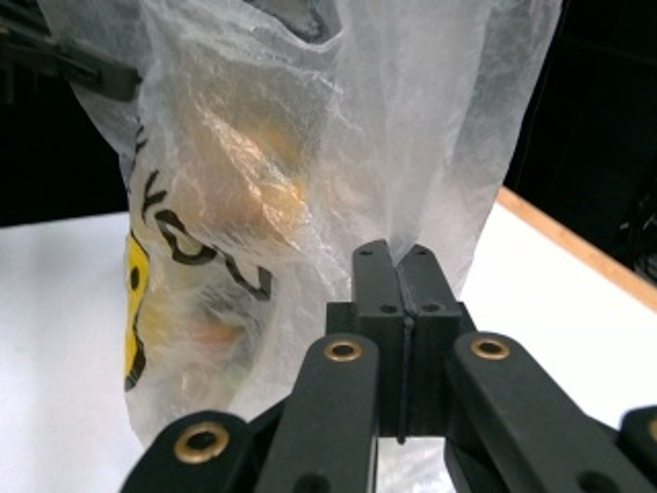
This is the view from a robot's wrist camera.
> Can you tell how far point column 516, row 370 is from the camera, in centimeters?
6.3 cm.
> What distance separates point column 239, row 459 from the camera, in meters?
0.052 m.
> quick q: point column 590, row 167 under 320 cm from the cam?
Yes.
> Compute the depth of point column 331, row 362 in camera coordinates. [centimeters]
6.8 cm.
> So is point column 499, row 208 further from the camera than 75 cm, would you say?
No.
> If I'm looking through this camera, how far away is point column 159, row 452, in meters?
0.053 m.
